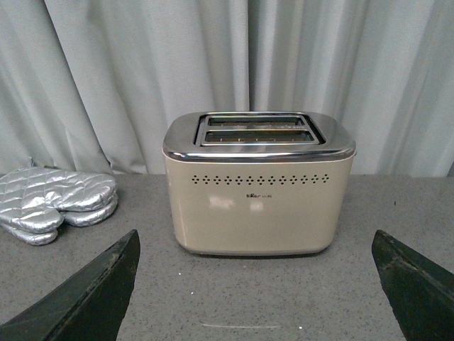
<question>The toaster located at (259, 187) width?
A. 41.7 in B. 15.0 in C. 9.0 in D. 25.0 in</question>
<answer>C</answer>
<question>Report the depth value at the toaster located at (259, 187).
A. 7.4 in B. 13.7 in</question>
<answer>B</answer>
